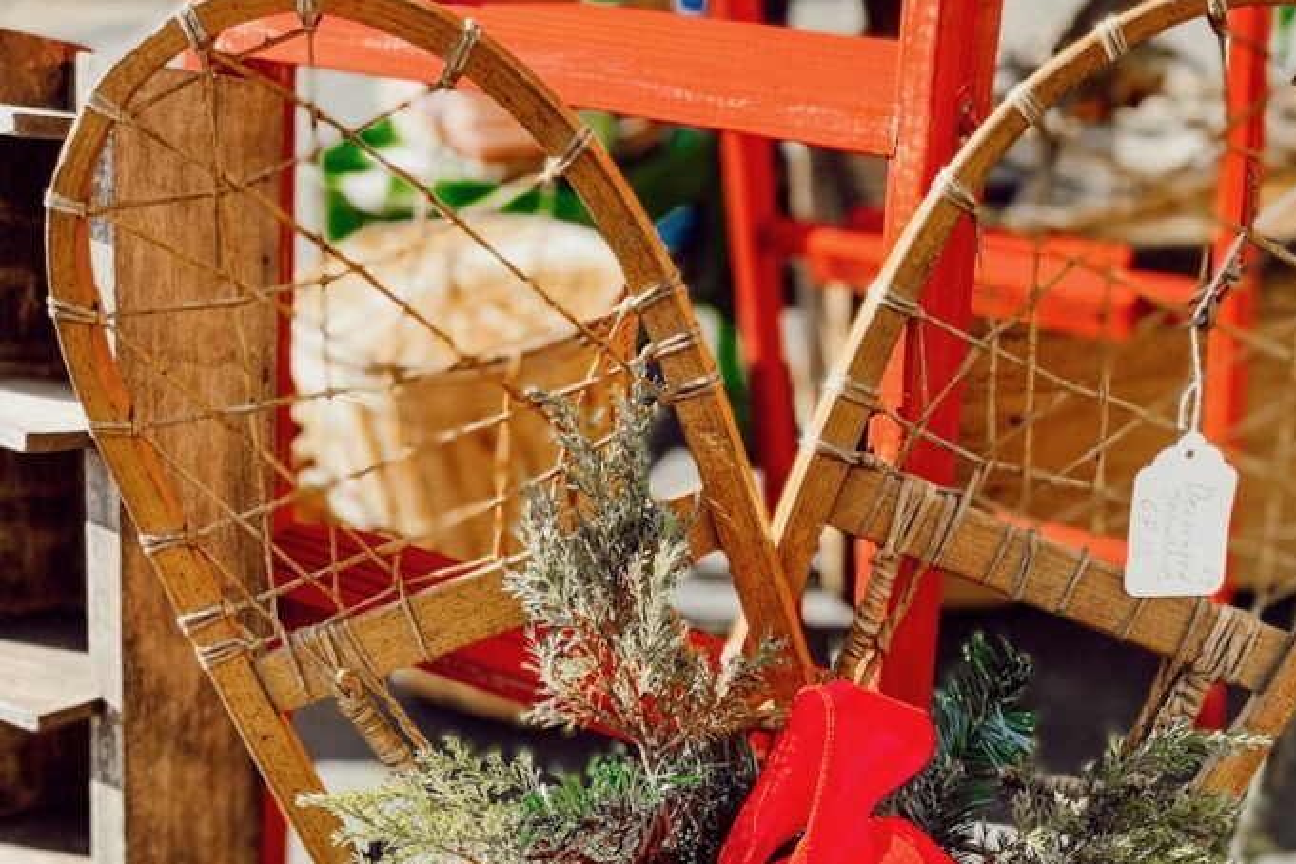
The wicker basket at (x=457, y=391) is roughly 1.1 feet across.
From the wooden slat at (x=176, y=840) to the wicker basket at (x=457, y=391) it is 2.8 feet.
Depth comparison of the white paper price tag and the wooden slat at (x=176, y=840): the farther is the wooden slat.
